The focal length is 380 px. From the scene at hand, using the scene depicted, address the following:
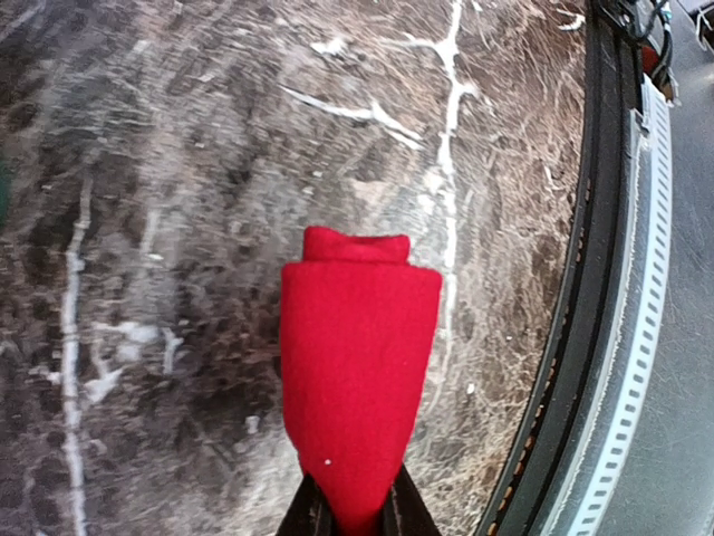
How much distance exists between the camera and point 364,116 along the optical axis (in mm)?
173

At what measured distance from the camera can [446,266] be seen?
178mm

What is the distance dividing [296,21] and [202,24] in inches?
1.88

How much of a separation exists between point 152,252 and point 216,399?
6.5 cm

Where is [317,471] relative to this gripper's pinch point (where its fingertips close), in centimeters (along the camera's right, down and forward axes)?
(-0.8, -1.1, -2.0)

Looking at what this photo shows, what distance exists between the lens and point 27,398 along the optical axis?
0.393 ft

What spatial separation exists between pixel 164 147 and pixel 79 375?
10.3cm

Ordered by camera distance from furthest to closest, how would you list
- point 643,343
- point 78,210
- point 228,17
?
1. point 643,343
2. point 228,17
3. point 78,210

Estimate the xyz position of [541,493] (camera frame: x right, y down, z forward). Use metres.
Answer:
(0.039, 0.045, 0.061)

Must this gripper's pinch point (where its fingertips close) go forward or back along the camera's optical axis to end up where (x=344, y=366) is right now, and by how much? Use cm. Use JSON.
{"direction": "back", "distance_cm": 1.8}

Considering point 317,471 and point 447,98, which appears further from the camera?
point 447,98

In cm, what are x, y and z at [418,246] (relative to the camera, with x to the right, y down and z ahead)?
(3.3, -1.1, 17.5)

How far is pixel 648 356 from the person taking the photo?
0.22 metres

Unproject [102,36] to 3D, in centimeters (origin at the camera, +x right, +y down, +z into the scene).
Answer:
(-12.2, -11.6, 13.9)

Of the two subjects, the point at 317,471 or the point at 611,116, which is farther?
the point at 611,116

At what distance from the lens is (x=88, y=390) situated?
0.13 metres

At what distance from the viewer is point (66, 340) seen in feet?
0.42

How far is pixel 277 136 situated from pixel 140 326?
0.326 feet

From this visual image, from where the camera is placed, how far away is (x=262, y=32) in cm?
16.2

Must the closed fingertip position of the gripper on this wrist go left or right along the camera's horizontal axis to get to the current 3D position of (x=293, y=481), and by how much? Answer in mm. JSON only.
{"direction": "left", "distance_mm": 26}

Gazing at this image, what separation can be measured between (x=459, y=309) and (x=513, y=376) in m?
0.05

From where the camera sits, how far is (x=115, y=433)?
0.429 ft

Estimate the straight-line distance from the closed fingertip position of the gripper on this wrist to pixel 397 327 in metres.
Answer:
0.04

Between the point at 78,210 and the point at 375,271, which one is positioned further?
the point at 78,210

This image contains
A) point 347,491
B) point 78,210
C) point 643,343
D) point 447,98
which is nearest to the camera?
point 347,491

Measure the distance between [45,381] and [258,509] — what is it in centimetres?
10.9

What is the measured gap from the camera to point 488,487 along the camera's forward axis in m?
0.18
